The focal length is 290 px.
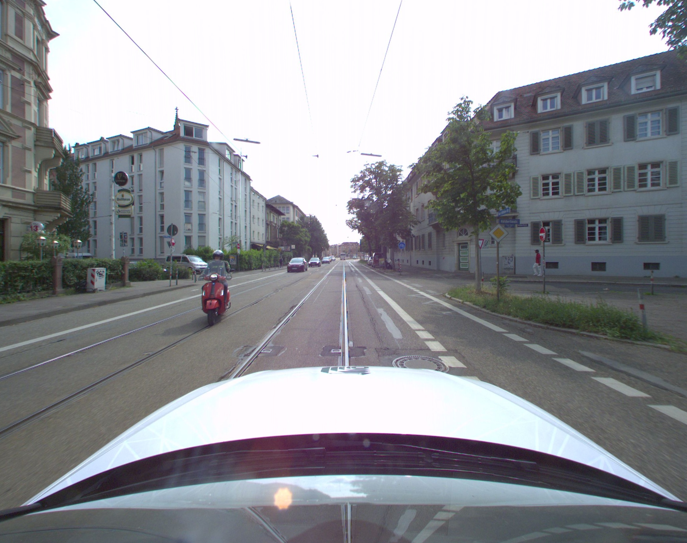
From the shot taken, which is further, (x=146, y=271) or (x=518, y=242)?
(x=518, y=242)

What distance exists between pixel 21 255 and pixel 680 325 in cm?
2566

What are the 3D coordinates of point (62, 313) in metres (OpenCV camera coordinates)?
(-8.37, 1.23, 8.74)

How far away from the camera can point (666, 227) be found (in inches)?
716

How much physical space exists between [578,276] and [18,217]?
32514mm

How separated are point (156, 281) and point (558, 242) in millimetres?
27751

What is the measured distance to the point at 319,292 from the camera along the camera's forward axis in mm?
12435

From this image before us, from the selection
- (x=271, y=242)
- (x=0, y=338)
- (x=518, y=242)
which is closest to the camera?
(x=0, y=338)

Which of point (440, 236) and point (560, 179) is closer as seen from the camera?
point (560, 179)

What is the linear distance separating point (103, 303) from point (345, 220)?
4401cm

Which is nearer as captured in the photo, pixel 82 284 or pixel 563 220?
pixel 82 284

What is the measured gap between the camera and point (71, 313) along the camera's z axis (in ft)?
29.4

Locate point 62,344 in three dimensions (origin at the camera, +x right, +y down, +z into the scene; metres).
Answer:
(-5.17, 1.31, 5.42)

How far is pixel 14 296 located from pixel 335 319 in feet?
37.0

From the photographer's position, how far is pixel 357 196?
110 feet

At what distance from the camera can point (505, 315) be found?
772 cm

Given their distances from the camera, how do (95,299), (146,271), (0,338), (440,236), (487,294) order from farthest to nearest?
(440,236)
(146,271)
(95,299)
(487,294)
(0,338)

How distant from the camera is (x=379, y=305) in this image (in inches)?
354

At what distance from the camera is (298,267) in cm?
2959

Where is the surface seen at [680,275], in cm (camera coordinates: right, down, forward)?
(2048, 19, 1804)

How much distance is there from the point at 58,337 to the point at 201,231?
3285 centimetres

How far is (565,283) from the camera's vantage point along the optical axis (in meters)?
16.1

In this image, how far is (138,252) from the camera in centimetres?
3759
